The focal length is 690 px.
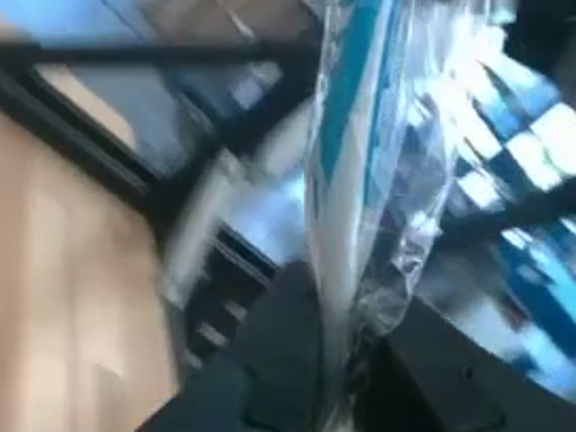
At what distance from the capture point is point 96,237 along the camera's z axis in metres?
0.579

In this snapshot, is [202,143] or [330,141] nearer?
[330,141]

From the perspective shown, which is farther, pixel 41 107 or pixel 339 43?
pixel 41 107

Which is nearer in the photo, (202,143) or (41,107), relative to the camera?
(41,107)

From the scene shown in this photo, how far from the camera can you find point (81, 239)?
55.6 centimetres

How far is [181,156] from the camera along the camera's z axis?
680 mm

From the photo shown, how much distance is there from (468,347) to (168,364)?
1.610ft

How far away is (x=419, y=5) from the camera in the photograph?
0.269 ft

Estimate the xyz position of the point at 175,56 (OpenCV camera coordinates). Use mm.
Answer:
(-100, -141, 599)

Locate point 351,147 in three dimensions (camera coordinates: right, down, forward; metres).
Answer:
(0.008, -0.008, 0.083)

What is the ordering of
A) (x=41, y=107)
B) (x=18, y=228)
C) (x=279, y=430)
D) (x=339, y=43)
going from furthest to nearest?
(x=41, y=107), (x=18, y=228), (x=339, y=43), (x=279, y=430)

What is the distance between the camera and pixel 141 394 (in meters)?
0.485

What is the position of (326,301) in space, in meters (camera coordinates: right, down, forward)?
(0.005, 0.011, 0.089)

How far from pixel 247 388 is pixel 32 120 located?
22.92 inches

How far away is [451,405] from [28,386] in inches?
15.00

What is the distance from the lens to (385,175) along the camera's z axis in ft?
0.275

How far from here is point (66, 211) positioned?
56.8cm

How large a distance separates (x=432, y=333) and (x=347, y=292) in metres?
0.011

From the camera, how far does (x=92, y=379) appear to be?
450mm

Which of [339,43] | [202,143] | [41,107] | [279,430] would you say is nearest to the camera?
[279,430]

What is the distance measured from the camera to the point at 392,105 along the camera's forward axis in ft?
0.271

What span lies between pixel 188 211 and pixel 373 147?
59.2cm
